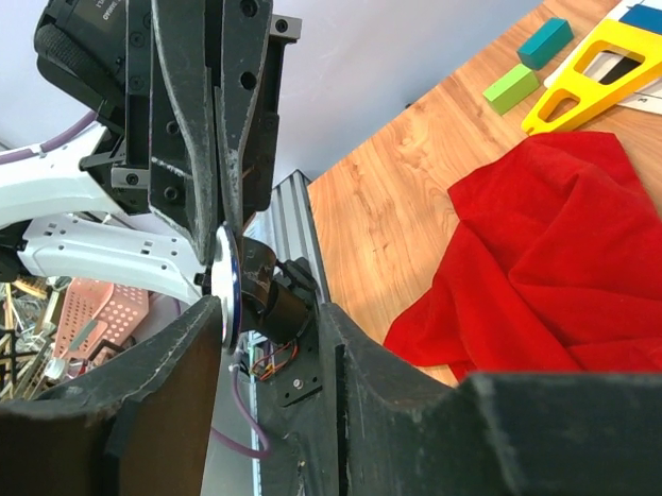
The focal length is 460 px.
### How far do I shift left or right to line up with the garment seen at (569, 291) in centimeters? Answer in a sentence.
The side offset from the fingertips to the garment seen at (569, 291) works out to 20.4cm to the right.

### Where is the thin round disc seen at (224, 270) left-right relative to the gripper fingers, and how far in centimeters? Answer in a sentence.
Measured sideways from the fingers, the position of the thin round disc seen at (224, 270) is 1.4cm to the left.

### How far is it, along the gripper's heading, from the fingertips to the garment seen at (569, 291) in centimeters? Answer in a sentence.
The garment seen at (569, 291) lies ahead of the gripper tips, along the gripper axis, by 10.2cm.

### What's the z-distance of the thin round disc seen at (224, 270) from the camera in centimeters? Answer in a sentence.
The camera sees the thin round disc seen at (224, 270) at a depth of 14.3cm.

